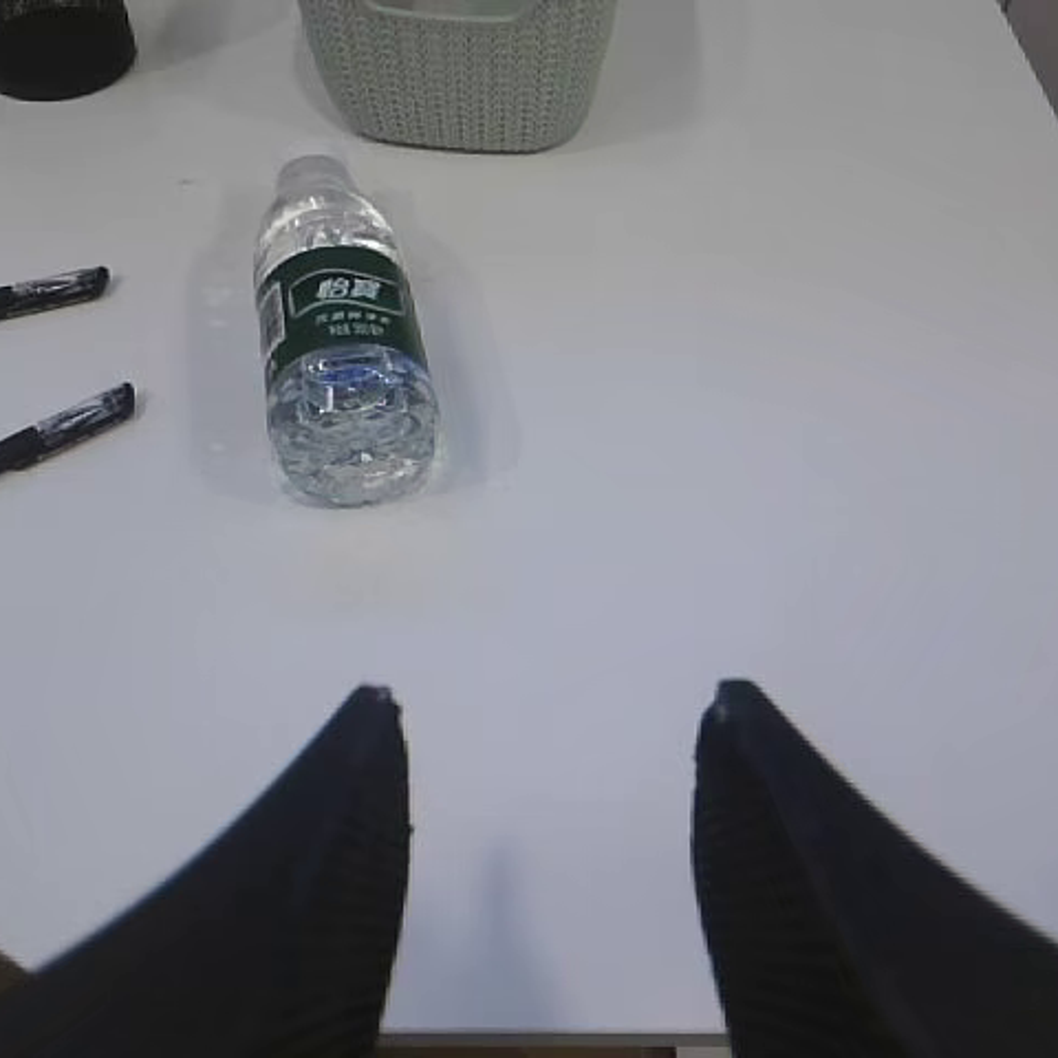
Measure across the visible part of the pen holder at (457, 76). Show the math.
Actual span ~ 13.0 cm
Edge pixels: (322, 76), (596, 76)
Span in pixels = 596 - 322 = 274 px
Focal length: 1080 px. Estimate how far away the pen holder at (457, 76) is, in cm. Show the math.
Distance = focal length * actual span / span in pixels = 1080 * 13.0 / 274 = 51.2 cm
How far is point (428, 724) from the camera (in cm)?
35.1
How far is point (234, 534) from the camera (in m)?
0.39
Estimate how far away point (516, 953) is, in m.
0.31
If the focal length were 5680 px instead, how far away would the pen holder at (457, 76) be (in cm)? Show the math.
Distance = focal length * actual span / span in pixels = 5680 * 13.0 / 274 = 269.5 cm
